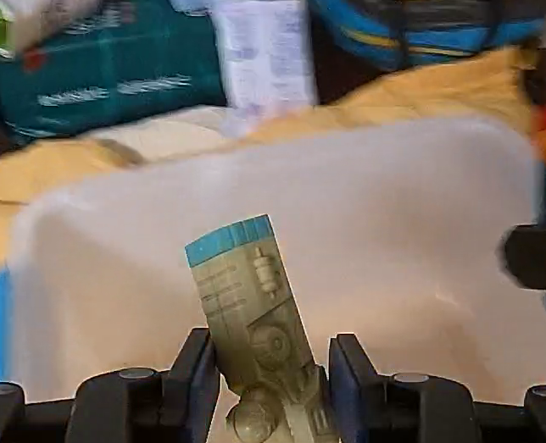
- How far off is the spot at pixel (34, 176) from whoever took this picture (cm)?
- It's about 48.8 centimeters away.
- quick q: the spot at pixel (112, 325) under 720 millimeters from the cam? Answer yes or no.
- yes
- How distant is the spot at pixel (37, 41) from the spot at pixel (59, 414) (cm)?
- Around 48.4 centimeters, point to point.
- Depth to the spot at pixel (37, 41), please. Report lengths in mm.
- It's about 508 millimeters away.
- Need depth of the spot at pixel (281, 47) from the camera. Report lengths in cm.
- I'd estimate 53.3 centimeters.
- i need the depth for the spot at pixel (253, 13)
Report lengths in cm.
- Close to 51.7 centimeters.
